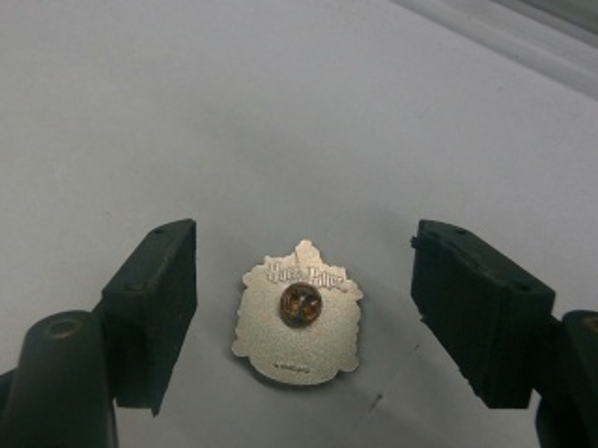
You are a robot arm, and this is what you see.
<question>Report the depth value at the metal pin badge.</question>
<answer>~0.114 meters.</answer>
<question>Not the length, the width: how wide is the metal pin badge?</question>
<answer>~0.034 meters.</answer>
